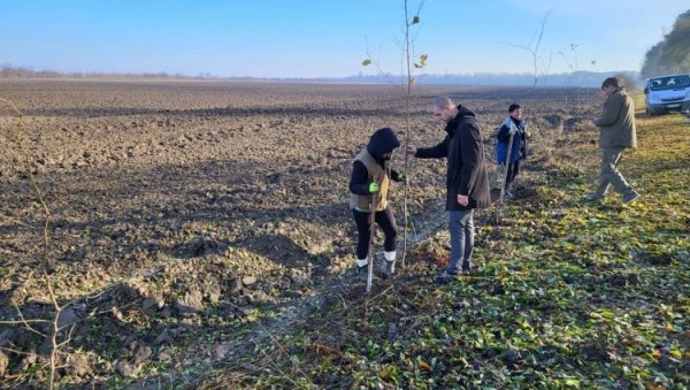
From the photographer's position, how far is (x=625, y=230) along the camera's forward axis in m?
6.38

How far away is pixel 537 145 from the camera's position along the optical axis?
48.8ft

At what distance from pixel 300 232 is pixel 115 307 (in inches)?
116

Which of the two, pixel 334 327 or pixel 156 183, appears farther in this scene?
pixel 156 183

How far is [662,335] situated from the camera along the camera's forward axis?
4.00 metres

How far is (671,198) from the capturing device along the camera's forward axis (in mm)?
7730

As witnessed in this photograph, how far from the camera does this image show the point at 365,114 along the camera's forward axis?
24672mm

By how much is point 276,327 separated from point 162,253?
7.11 feet

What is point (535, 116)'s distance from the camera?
24000 millimetres

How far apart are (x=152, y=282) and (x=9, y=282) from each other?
1.48 metres

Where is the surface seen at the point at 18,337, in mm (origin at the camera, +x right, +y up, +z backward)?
(-3019, -1320, -4480)

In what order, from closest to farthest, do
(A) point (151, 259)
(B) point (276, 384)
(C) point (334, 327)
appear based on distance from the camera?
(B) point (276, 384) → (C) point (334, 327) → (A) point (151, 259)

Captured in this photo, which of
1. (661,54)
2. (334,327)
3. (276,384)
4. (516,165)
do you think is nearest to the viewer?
(276,384)

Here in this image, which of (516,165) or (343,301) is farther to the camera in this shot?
(516,165)

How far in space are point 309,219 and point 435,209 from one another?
8.02 ft

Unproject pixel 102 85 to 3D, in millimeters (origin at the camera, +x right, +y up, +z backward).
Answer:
(-23280, 10506, -46531)

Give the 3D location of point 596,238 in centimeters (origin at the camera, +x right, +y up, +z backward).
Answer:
(319, -55, -614)

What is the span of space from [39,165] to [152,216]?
488 centimetres

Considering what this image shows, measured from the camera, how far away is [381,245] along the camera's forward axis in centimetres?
686

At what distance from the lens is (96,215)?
7.50m

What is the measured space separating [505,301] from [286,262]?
2874mm

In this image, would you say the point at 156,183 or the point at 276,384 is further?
the point at 156,183

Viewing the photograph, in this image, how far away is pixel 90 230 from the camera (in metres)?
6.88
